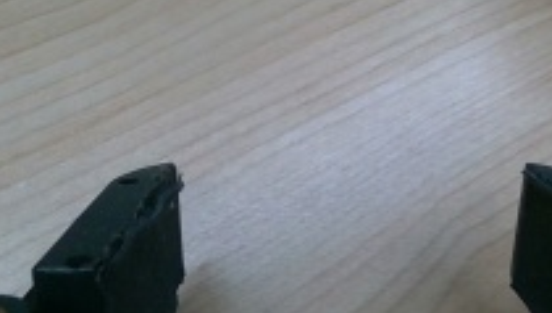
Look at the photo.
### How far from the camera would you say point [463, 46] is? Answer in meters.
0.14 m

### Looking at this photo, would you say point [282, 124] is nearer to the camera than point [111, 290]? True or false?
false

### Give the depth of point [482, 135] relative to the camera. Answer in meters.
0.13 m

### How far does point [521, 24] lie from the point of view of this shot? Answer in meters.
0.15 m

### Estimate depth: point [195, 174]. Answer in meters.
0.12 m

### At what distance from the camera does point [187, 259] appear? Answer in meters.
0.12 m

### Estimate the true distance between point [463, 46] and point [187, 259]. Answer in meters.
0.09 m

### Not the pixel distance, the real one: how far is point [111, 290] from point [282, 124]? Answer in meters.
0.07 m

